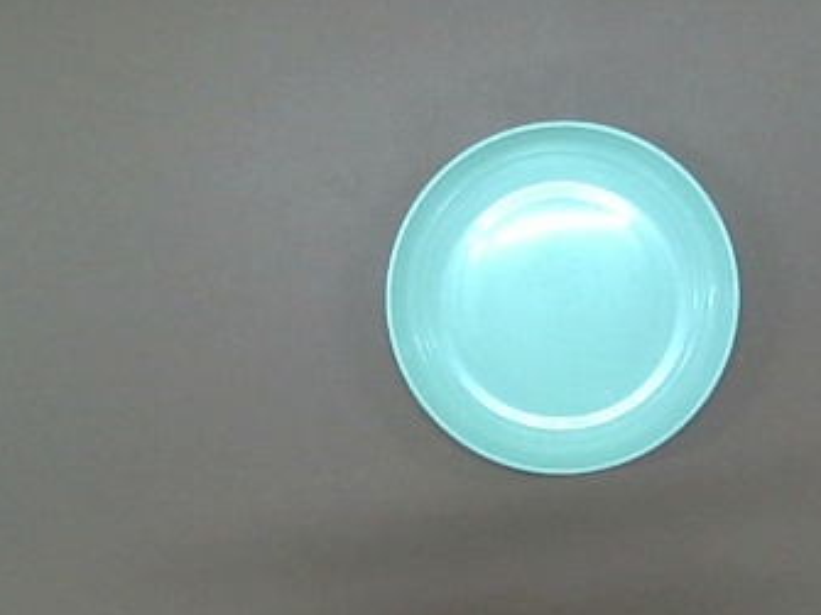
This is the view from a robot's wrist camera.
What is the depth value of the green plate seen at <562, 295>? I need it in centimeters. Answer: About 54.9 cm.
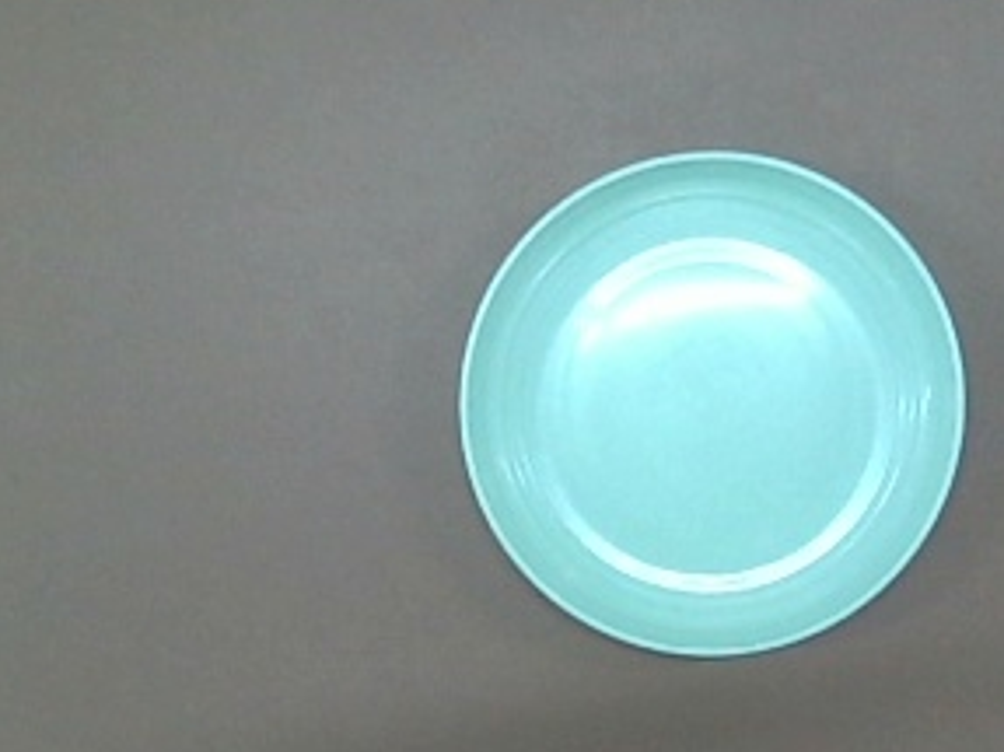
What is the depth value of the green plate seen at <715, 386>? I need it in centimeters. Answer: About 54.9 cm.
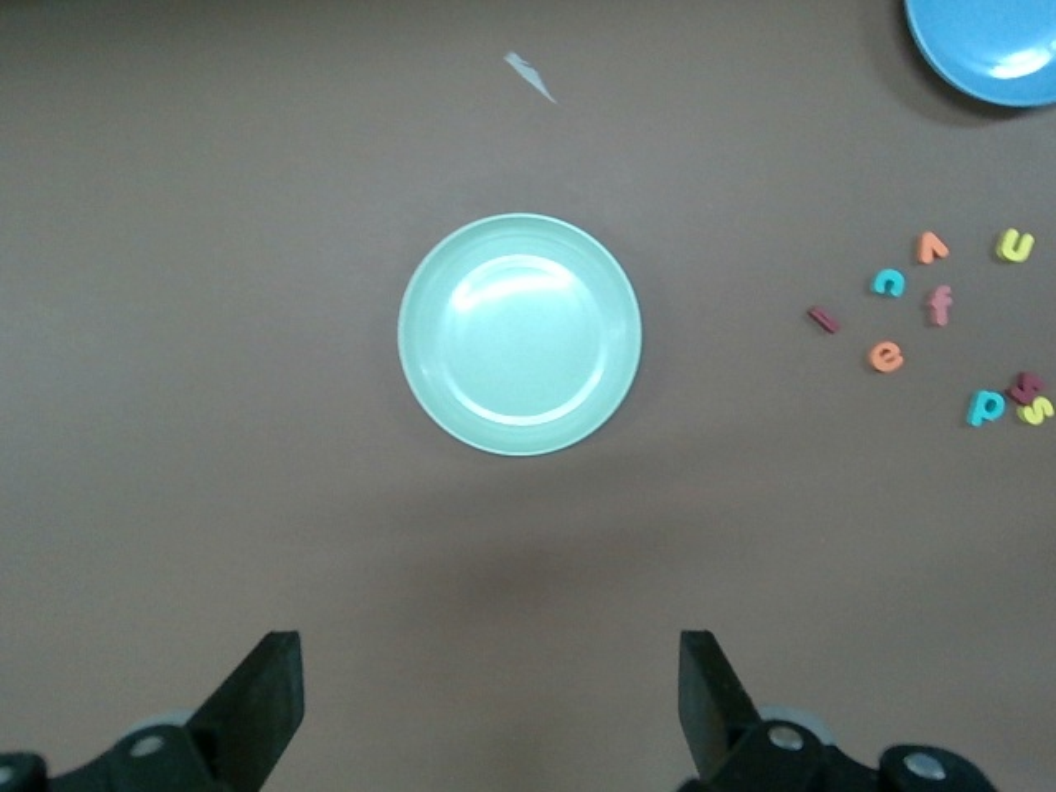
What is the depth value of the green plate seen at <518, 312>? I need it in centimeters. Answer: About 53.8 cm.
